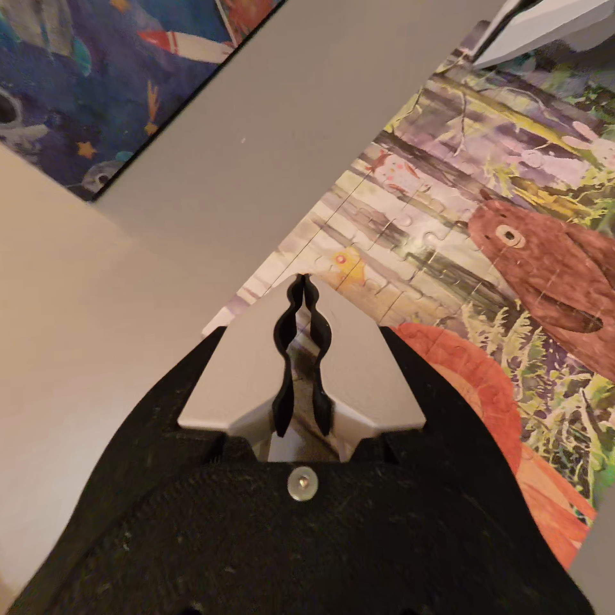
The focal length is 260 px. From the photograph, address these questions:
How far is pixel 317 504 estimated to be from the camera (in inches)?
1.88

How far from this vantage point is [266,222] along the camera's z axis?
0.531ft

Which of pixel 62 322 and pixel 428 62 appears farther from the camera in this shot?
pixel 428 62

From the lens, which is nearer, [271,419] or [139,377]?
[271,419]

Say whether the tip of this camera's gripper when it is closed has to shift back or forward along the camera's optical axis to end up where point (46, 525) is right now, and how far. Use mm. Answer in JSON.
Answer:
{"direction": "back", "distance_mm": 22}

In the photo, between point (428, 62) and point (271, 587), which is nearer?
point (271, 587)

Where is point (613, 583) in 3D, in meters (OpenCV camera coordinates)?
(0.147, 0.133, 0.124)

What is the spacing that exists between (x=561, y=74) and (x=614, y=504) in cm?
26.9

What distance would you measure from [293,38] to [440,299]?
214 millimetres

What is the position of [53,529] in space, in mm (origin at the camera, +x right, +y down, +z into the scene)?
(-128, 112, 130)

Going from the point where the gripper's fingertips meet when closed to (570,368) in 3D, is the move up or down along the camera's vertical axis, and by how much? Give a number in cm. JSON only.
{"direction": "down", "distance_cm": 4.8}

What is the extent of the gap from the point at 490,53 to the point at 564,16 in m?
0.035

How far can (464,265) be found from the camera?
155 millimetres

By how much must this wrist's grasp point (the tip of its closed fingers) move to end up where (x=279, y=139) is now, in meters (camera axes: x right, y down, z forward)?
(-0.019, -0.098, 0.020)

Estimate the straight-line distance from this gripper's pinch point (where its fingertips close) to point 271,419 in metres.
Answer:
0.095

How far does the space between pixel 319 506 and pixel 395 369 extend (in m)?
0.045

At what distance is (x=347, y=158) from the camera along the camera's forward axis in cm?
17.0

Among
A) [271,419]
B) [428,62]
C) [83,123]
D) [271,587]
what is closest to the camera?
[271,587]

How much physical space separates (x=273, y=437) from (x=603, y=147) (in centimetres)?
27.7

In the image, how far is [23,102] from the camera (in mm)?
123

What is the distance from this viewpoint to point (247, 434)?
2.56 inches

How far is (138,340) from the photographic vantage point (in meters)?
0.148

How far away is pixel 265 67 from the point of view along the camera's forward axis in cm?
18.4

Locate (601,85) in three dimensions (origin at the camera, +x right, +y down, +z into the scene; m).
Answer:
(0.203, -0.153, 0.178)

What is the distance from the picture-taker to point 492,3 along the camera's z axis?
0.193 meters

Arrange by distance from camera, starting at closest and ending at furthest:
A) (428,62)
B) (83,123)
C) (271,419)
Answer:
1. (271,419)
2. (83,123)
3. (428,62)

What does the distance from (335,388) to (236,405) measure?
0.090ft
